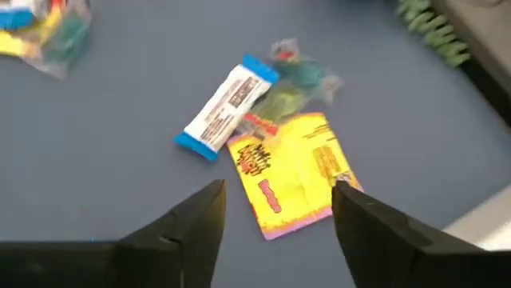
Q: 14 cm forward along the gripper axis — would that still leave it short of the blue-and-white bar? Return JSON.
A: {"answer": false}
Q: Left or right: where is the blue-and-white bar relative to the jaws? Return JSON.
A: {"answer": "left"}
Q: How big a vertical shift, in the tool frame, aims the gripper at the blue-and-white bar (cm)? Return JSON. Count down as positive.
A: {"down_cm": -1.6}
